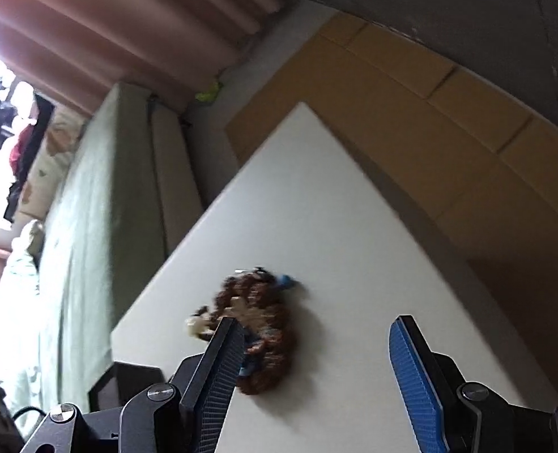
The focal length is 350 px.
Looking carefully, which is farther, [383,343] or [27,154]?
[27,154]

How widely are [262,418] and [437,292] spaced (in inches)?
6.08

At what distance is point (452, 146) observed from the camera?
0.645 meters

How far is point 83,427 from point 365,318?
0.547 feet

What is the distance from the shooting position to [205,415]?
0.248 ft

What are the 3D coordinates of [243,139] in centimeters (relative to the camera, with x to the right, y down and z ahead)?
(-13.0, -30.9, 122.0)

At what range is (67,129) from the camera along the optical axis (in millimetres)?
1478

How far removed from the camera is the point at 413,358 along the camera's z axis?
0.285ft

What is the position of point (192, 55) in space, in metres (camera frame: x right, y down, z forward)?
(-0.394, -0.748, 1.381)

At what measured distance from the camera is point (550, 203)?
0.469 metres

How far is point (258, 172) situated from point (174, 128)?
1188mm

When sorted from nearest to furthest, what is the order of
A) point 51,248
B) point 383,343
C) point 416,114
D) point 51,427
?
1. point 51,427
2. point 383,343
3. point 416,114
4. point 51,248

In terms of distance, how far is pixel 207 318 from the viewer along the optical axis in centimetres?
28.4

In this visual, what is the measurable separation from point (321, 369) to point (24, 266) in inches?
66.54

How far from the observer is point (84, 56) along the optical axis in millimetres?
1230

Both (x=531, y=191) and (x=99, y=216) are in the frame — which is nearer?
(x=531, y=191)

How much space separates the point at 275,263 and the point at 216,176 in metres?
1.030

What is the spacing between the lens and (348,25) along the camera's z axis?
1.041 m

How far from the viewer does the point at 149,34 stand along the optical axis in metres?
1.250

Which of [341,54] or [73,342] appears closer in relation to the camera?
[73,342]

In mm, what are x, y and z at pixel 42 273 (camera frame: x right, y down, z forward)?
(-1055, 193, 1283)

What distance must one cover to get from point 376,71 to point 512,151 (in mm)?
469

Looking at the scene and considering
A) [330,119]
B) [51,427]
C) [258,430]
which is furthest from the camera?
[330,119]
